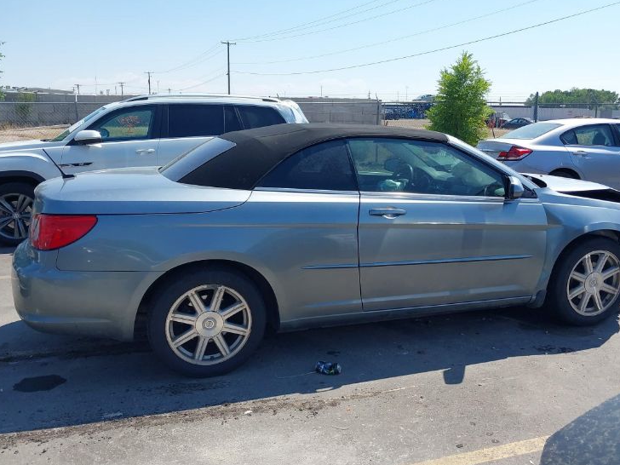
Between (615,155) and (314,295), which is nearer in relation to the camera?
(314,295)

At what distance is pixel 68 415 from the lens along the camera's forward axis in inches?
144

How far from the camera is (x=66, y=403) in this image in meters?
3.81

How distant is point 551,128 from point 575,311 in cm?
621

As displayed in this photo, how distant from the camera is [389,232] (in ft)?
14.2

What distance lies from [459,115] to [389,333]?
1177 centimetres

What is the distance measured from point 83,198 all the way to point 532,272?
3339 mm

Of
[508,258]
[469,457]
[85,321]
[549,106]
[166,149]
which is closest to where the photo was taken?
[469,457]

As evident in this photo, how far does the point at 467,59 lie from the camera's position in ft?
51.1

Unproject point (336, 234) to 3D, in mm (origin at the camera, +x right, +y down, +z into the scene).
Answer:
(185, 15, 4212)

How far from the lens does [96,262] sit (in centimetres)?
385

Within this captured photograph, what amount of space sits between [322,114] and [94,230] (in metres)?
28.0

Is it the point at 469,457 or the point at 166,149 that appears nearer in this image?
the point at 469,457

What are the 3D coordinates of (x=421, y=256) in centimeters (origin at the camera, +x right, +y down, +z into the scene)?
(80, 18, 442)

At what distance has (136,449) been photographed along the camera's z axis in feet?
10.8

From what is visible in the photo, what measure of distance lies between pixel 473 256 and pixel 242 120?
478 cm

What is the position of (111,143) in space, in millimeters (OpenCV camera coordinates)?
(-2620, -1178, 8195)

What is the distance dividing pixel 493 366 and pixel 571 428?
2200 millimetres

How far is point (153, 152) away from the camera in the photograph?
8.24m

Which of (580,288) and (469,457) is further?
(580,288)

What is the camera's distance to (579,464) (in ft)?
6.34

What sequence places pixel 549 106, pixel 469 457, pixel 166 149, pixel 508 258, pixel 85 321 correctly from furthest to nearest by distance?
1. pixel 549 106
2. pixel 166 149
3. pixel 508 258
4. pixel 85 321
5. pixel 469 457

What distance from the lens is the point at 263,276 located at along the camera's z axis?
4112mm
